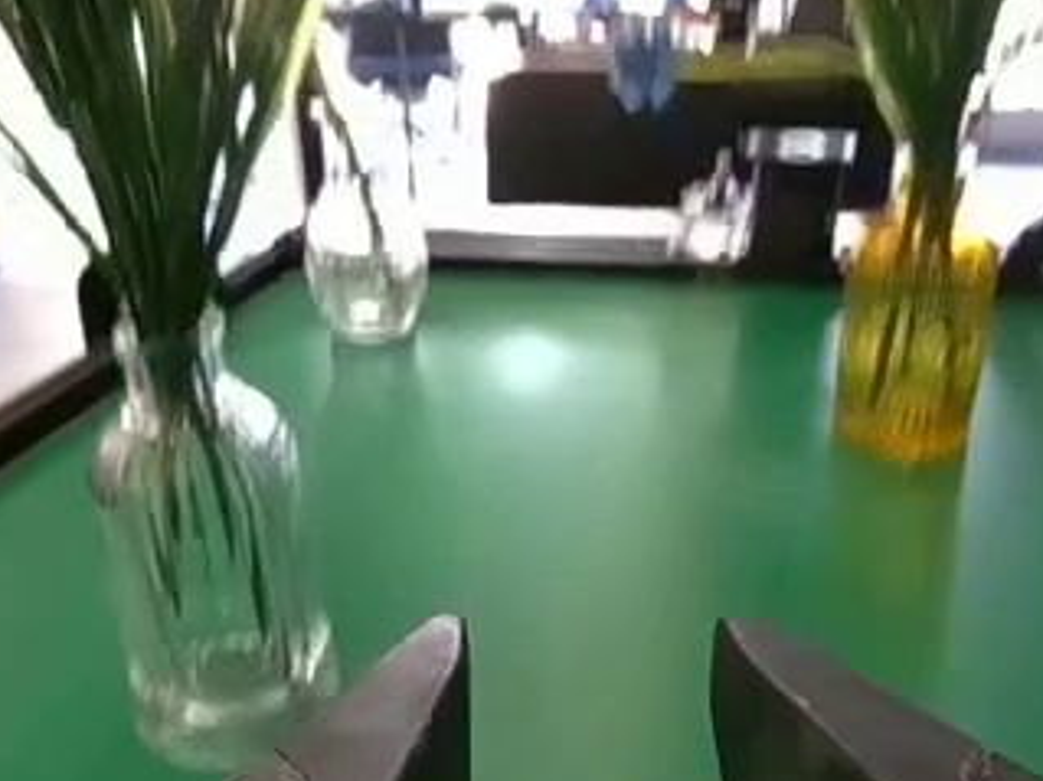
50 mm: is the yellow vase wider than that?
yes

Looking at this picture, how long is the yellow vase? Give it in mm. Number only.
93

